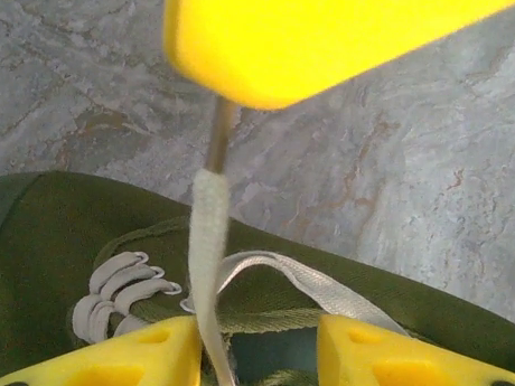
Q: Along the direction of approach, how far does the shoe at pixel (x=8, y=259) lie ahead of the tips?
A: 8.0 cm
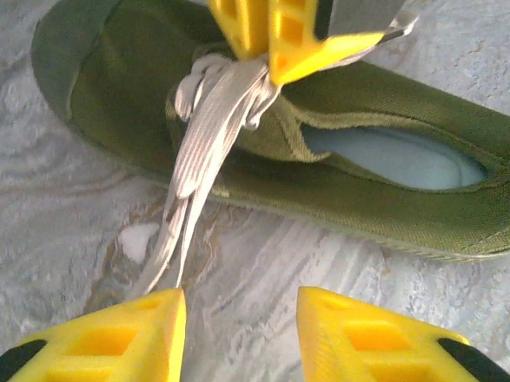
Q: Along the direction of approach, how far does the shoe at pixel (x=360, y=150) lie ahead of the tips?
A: 7.7 cm
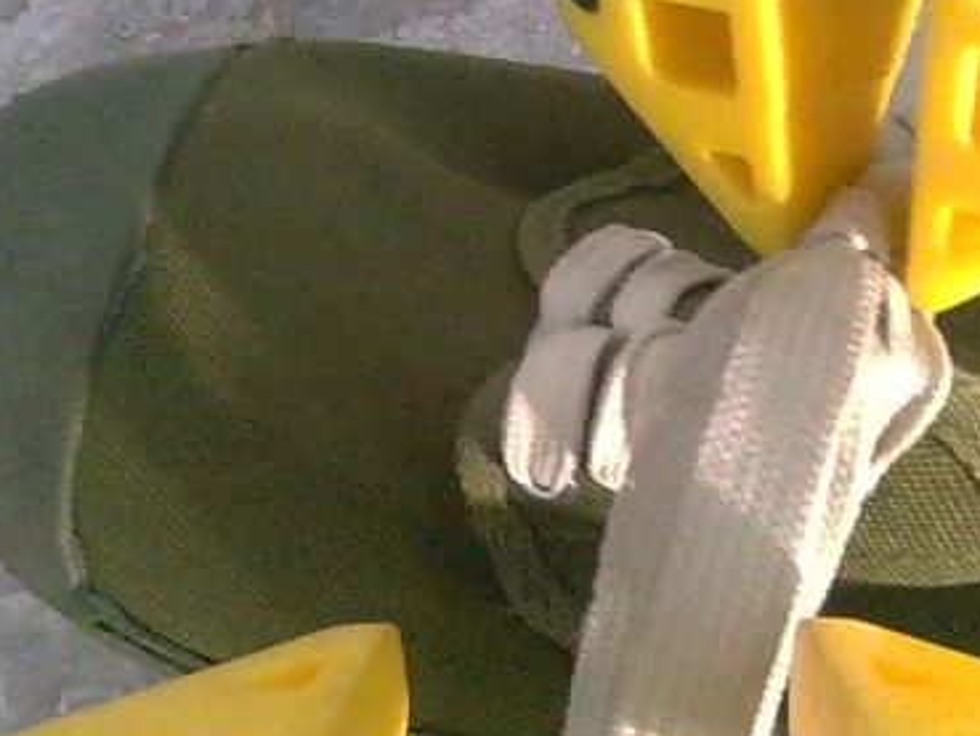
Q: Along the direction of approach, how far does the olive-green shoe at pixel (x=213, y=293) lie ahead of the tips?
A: 5.7 cm
